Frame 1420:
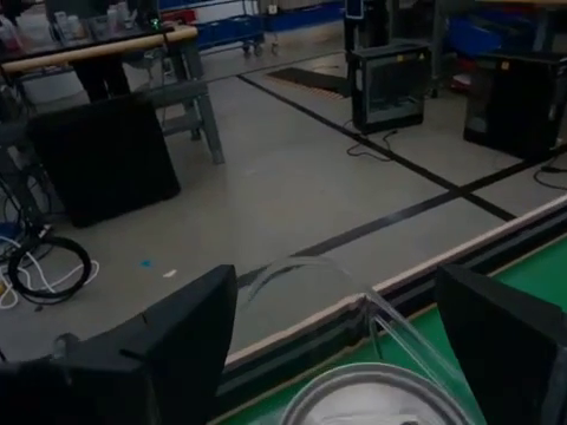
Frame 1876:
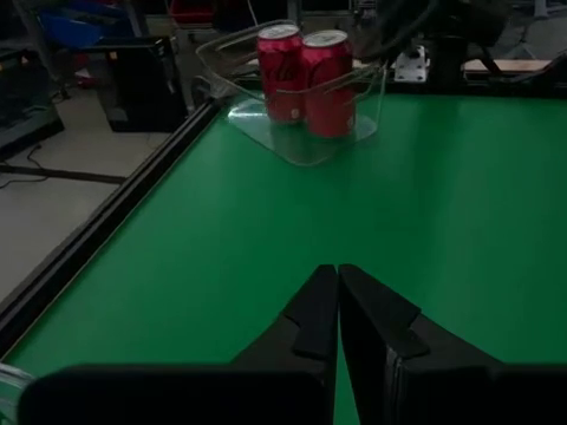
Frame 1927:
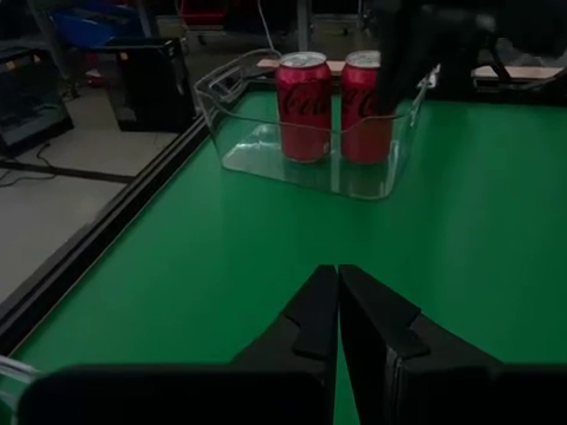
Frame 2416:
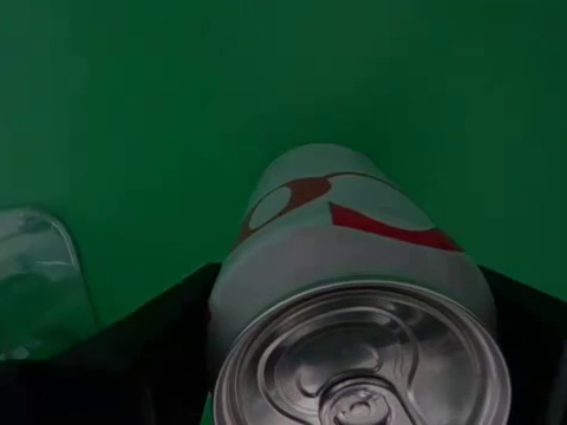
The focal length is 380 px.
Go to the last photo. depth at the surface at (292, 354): 0.08 m
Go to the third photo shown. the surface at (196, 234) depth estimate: 0.41 m
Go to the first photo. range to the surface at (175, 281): 1.71 m
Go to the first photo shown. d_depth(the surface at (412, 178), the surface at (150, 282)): 0.46 m
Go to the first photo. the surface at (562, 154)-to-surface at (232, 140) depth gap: 0.86 m
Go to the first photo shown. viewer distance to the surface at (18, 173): 2.24 m
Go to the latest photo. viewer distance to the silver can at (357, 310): 0.07 m
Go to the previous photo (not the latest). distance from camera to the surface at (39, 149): 2.55 m
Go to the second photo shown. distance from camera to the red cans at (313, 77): 0.45 m
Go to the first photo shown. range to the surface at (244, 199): 2.24 m
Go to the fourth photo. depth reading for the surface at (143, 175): 0.23 m
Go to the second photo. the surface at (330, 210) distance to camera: 0.42 m
